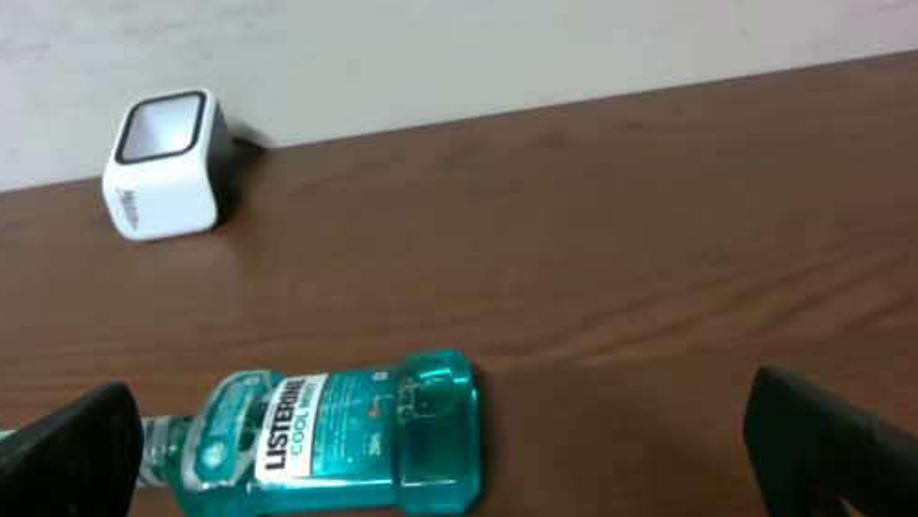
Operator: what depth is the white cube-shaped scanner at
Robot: 470 millimeters.
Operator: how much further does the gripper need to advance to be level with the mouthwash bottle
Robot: 117 millimeters.
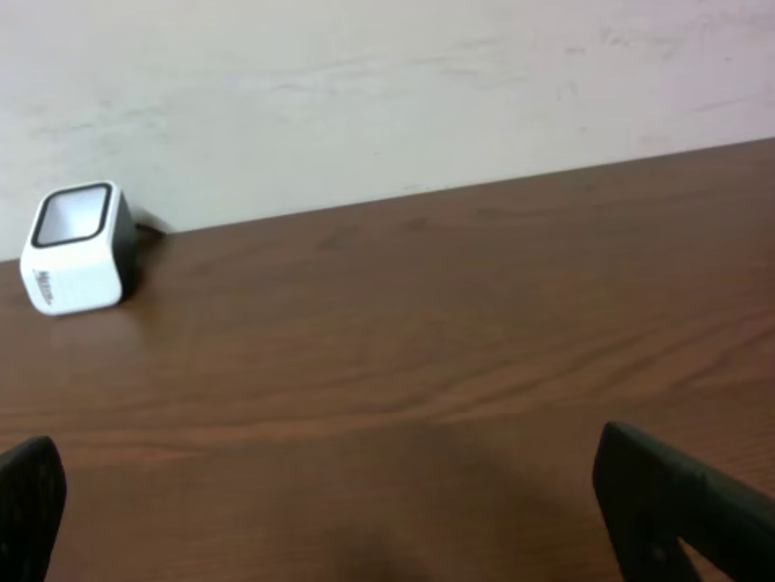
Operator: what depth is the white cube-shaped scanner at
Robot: 467 millimeters.
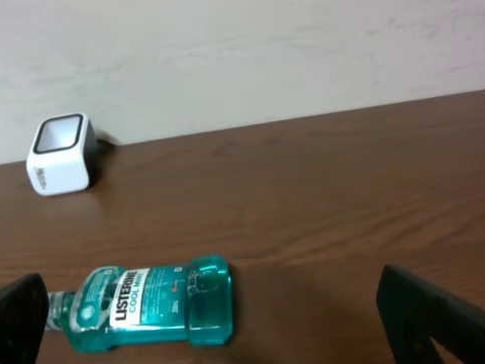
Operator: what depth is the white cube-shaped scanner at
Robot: 467 millimeters.
